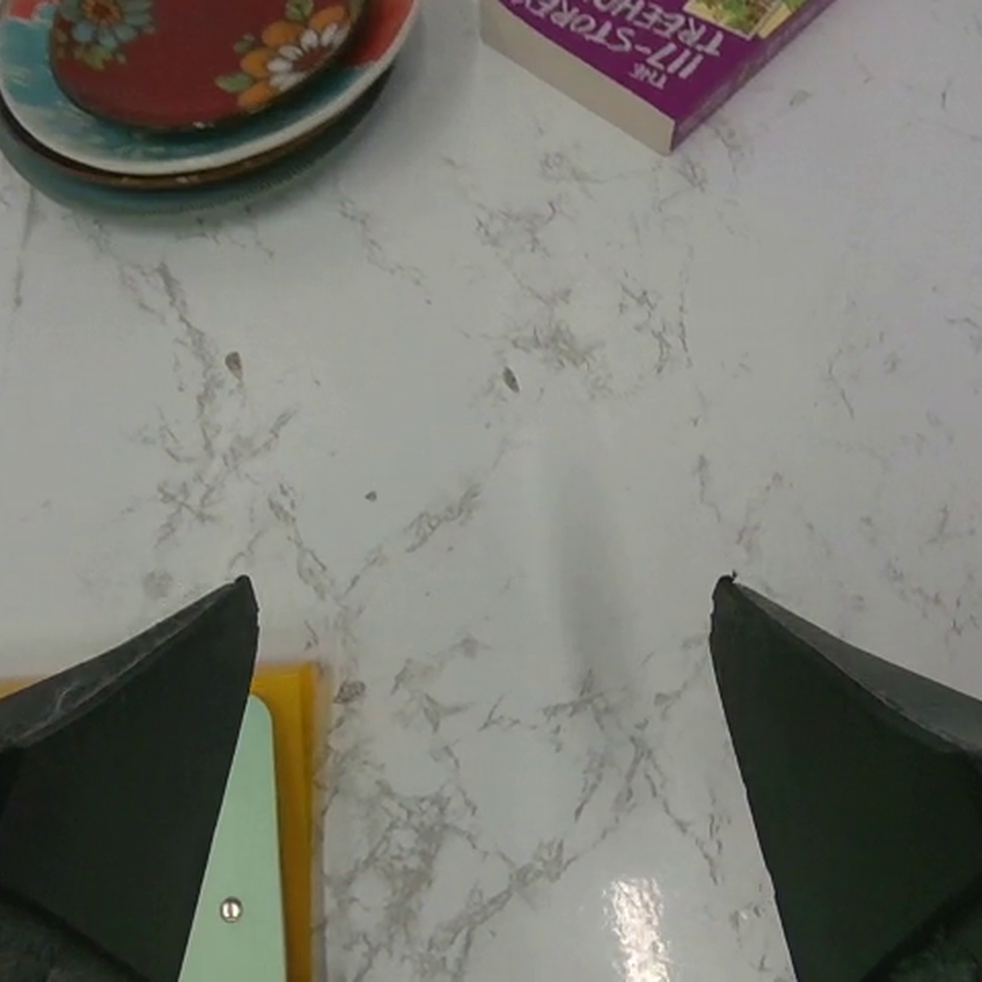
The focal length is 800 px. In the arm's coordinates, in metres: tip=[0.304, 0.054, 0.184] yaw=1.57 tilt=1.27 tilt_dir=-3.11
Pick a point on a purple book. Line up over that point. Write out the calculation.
Purple book: pixel (651, 66)
Going straight down, the gripper lands at: (521, 721)
Gap right in the image ≈ 0.071 m
Gap up in the image ≈ 0.304 m
Image right, in the arm's axes = (cos(yaw), sin(yaw)) = (cos(1.57), sin(1.57)) = (0.001, 1.000)
Image up, in the arm's axes = (-sin(yaw), cos(yaw)) = (-1.000, 0.001)
Move = gap right × image right + gap up × image up = 0.071 × (0.001, 1.000) + 0.304 × (-1.000, 0.001) = (-0.304, 0.071) m
New position = tip + move = (0.304, 0.054) + (-0.304, 0.071) = (0.000, 0.125) m
Length of the move = √((-0.304)² + 0.071²) = 0.312 m
Lined up to begin with (within 0.02 m)? 0.312 ≥ 0.02, so no
